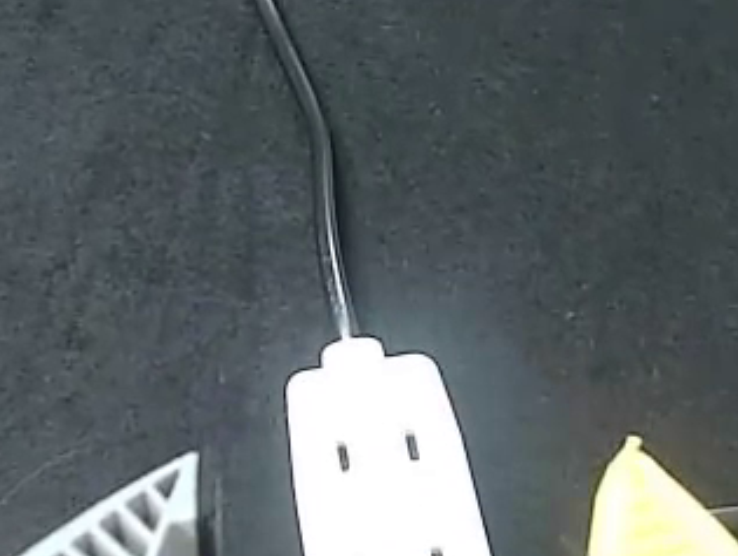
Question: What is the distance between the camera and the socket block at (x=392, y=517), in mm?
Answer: Approximately 172 mm.

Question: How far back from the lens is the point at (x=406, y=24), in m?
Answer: Approximately 0.246 m.

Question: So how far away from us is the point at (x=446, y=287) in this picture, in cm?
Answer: Approximately 21.4 cm.

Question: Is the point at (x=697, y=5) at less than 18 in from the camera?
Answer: Yes.

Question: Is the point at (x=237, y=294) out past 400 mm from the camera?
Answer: No.

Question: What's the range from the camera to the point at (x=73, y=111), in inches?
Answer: Approximately 9.1 in.

